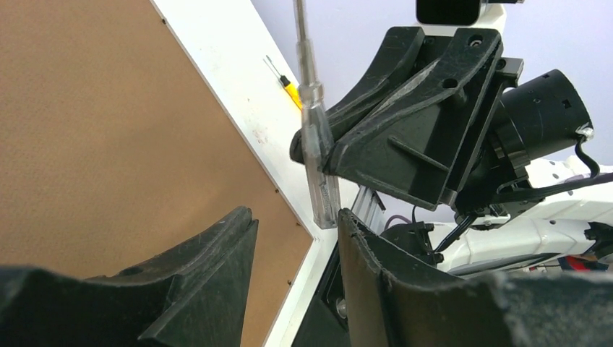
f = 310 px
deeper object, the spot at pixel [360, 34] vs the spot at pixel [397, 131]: The spot at pixel [360, 34].
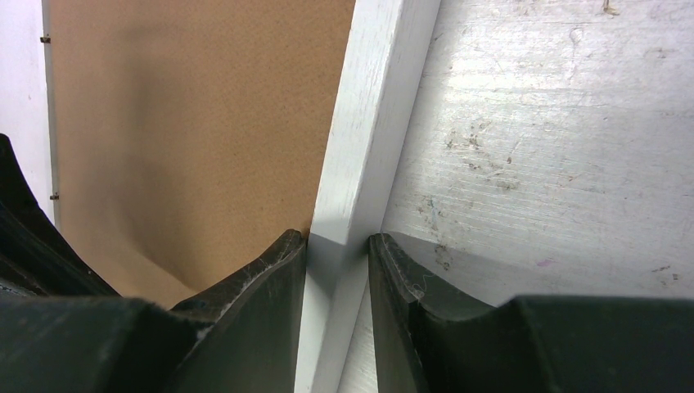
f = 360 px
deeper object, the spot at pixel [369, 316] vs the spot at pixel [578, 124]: The spot at pixel [369, 316].
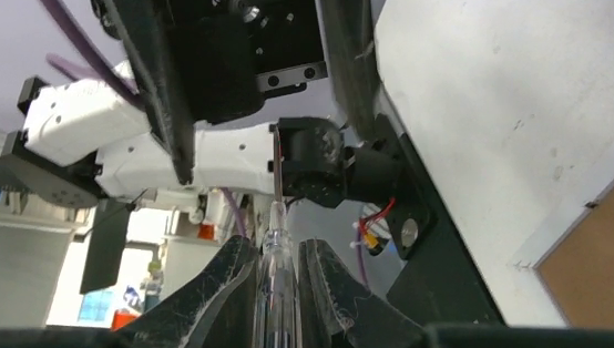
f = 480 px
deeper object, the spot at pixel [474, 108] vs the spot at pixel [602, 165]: The spot at pixel [474, 108].
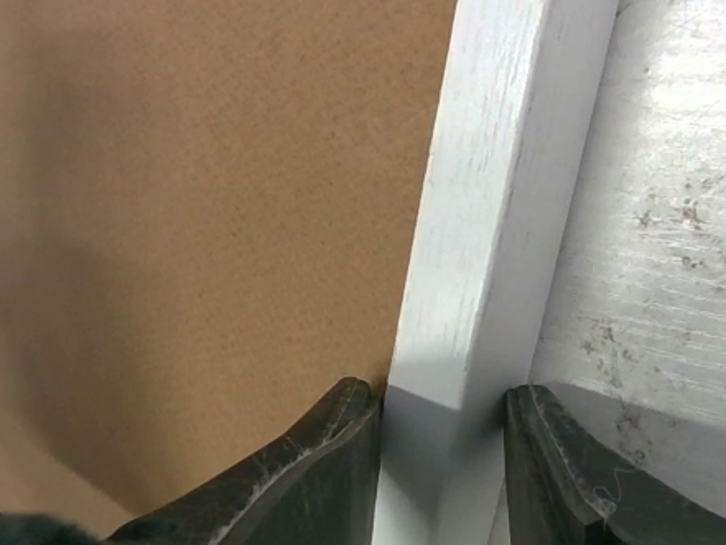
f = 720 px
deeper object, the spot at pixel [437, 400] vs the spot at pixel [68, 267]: The spot at pixel [68, 267].
